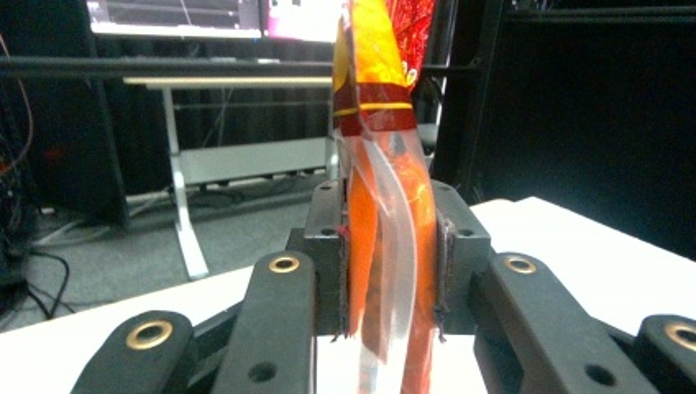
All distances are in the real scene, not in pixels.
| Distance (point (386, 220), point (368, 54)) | 0.036 meters |
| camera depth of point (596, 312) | 0.371 meters |
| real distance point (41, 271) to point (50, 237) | 0.266 meters |
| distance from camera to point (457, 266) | 0.076 meters |
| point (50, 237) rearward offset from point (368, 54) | 1.457 meters |
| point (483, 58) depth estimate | 1.380 meters |
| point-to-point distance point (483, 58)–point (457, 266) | 1.504 meters |
